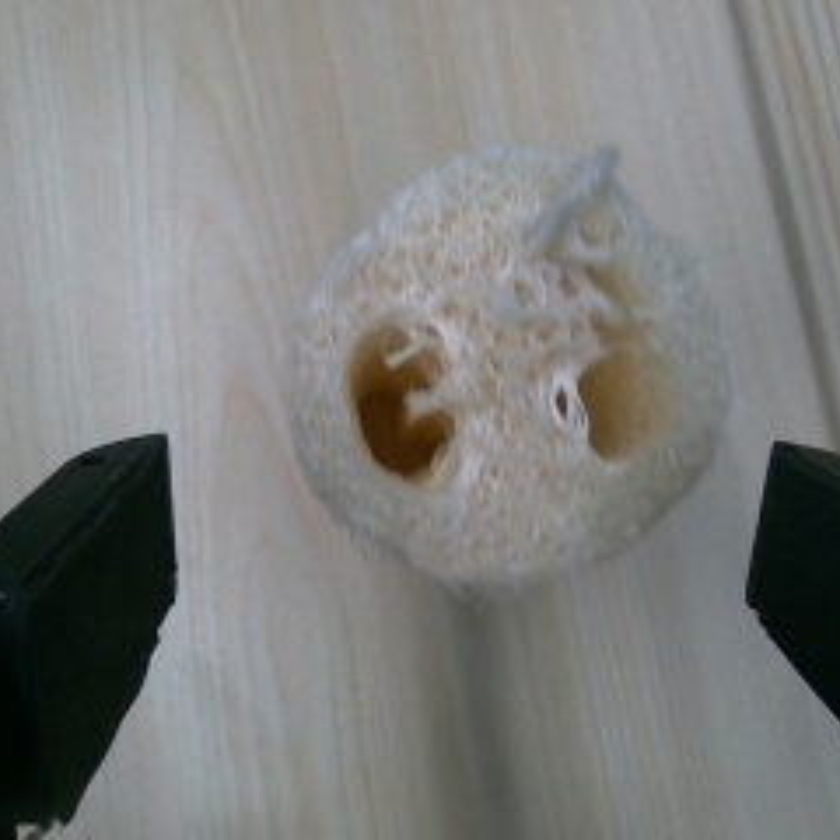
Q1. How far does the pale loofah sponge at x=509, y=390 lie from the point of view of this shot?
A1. 0.104 metres.

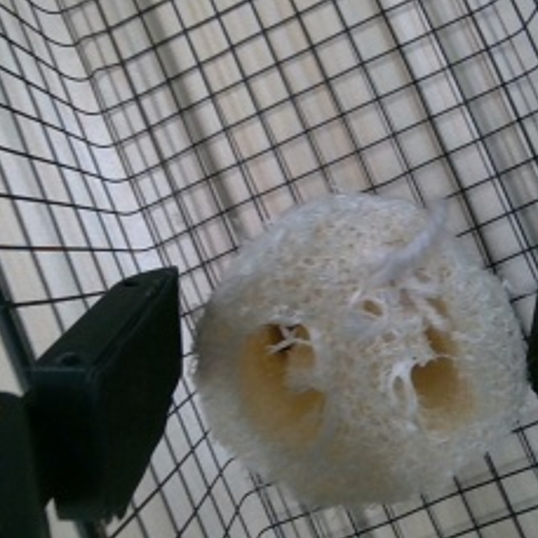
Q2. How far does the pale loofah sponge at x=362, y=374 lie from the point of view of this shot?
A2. 0.078 metres.

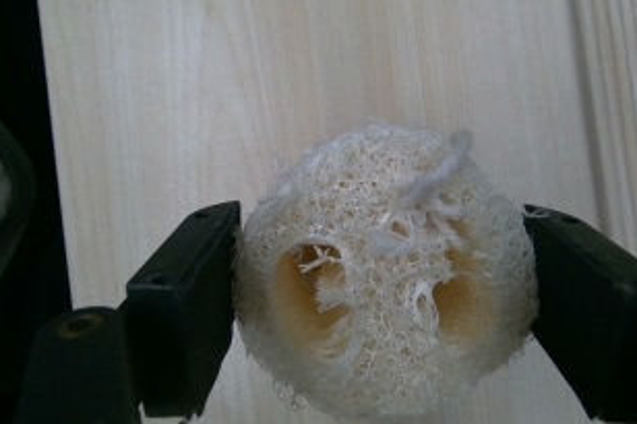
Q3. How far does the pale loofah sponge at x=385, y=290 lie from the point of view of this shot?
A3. 0.075 metres.

